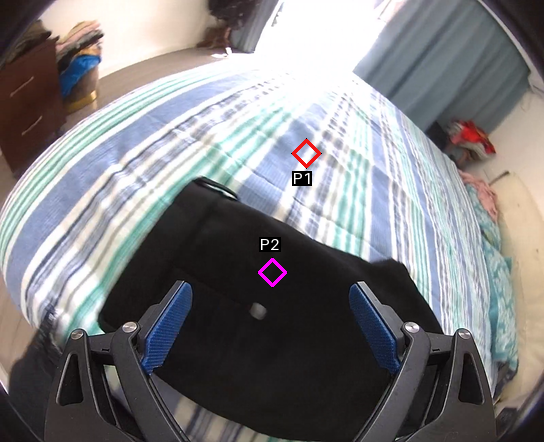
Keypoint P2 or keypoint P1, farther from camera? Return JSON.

{"result": "keypoint P1"}

